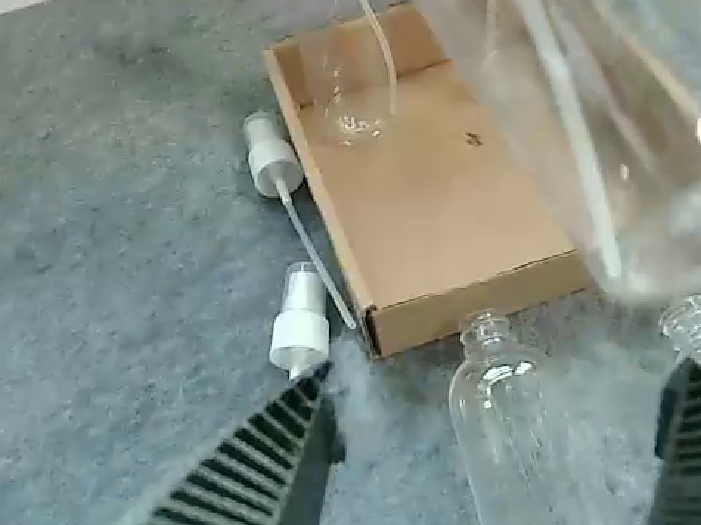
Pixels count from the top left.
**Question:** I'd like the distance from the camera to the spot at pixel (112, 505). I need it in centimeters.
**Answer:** 25.4

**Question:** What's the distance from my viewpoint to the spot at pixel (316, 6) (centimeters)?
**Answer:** 27.7

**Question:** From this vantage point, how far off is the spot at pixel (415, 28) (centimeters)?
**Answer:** 32.7

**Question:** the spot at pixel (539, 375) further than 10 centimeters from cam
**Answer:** yes

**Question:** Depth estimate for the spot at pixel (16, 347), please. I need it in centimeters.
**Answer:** 29.5

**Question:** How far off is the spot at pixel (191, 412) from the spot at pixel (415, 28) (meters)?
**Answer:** 0.207

